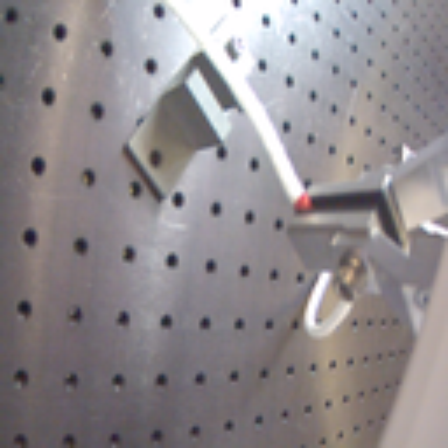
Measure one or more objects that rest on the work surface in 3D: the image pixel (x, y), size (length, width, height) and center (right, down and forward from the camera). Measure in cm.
metal angle bracket: [190, 113]; [5.4, 3.2, 3.0]; [-1.9, -3.8, 18.1] cm

